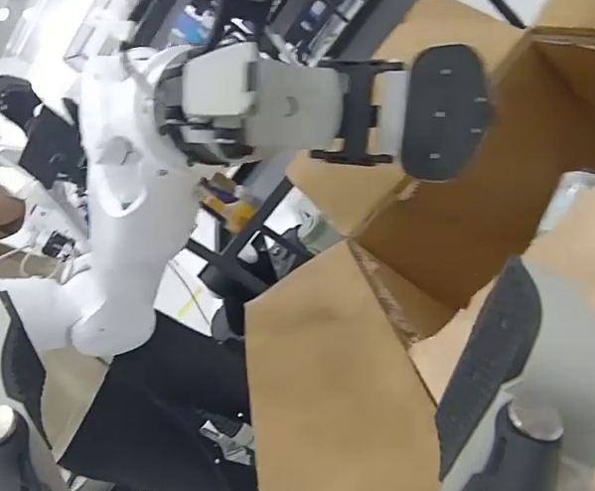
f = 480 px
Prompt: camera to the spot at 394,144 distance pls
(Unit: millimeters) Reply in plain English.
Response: Maybe 231 mm.

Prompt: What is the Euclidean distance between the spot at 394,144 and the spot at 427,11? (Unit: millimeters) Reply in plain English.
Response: I get 285 mm.

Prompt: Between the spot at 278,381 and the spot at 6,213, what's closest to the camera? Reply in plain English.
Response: The spot at 278,381 is nearer the lens.

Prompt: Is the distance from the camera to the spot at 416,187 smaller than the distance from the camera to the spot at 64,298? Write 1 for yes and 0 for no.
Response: 1

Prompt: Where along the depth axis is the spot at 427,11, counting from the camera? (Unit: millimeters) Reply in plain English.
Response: I'd say 447 mm.

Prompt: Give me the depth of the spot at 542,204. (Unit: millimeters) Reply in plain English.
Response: It's roughly 463 mm from the lens.

